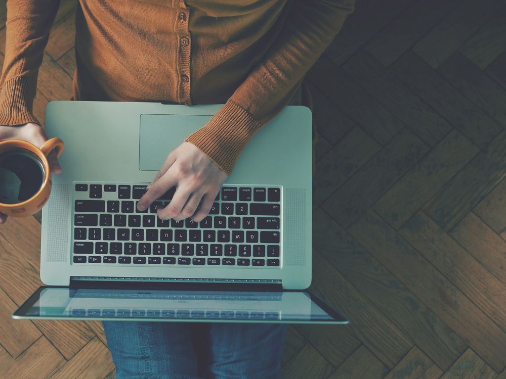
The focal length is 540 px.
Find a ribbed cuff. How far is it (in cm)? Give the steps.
Location: (225, 135)
Edge pixels: (208, 155), (247, 111)
Span in pixels = √((247 - 208)² + (155 - 111)²) = 59 px
True span ≈ 7.6 cm
Distance from the camera = focal length · true span / span in pixels = 540 · 7.6 / 59 = 69.6 cm
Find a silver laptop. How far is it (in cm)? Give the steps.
Location: (185, 249)
Edge pixels: (45, 208), (309, 238)
Span in pixels = √((309 - 45)² + (238 - 208)²) = 266 px
True span ≈ 34.9 cm
Distance from the camera = focal length · true span / span in pixels = 540 · 34.9 / 266 = 70.8 cm
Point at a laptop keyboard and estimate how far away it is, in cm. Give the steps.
Location: (172, 238)
Edge pixels: (73, 226), (278, 230)
Span in pixels = √((278 - 73)² + (230 - 226)²) = 205 px
True span ≈ 26.8 cm
Distance from the camera = focal length · true span / span in pixels = 540 · 26.8 / 205 = 70.6 cm
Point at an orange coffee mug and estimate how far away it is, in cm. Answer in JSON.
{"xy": [16, 176], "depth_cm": 63.6}
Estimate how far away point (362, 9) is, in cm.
107.1
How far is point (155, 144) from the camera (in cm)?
72.7
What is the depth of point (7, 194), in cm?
63.5
